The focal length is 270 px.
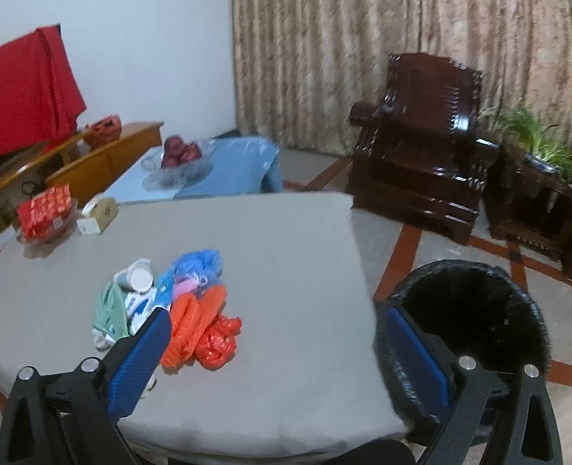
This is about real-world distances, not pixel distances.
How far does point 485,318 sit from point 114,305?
27.88 inches

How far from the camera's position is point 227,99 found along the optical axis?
2.421m

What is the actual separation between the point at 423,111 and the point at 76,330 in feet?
6.783

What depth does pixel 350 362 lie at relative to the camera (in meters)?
0.334

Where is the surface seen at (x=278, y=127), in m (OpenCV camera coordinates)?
(-0.069, -1.022, 2.442)

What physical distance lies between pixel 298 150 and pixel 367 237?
4.568ft

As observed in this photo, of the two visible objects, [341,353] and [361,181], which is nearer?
[341,353]

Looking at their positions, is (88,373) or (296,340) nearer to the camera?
(88,373)

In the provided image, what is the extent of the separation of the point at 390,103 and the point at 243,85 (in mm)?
1516

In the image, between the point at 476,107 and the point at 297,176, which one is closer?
the point at 476,107

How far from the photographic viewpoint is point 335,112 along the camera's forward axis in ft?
6.992

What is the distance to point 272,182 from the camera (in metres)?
1.292

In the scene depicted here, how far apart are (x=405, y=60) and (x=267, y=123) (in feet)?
4.815

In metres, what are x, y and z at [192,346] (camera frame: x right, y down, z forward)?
(-0.124, 0.152, 0.316)

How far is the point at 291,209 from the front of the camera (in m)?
0.665

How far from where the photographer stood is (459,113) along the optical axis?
1.393 m

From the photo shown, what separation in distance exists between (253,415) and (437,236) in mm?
1389

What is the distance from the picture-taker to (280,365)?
1.114 feet

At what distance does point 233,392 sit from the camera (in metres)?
0.305

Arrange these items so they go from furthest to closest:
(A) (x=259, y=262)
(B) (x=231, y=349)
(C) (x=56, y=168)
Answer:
(C) (x=56, y=168), (A) (x=259, y=262), (B) (x=231, y=349)

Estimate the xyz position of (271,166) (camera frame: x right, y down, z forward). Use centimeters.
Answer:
(-6.4, -30.9, 121.1)

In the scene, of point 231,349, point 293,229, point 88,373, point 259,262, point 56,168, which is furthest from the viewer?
point 56,168

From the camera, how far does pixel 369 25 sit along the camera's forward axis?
59.44 inches
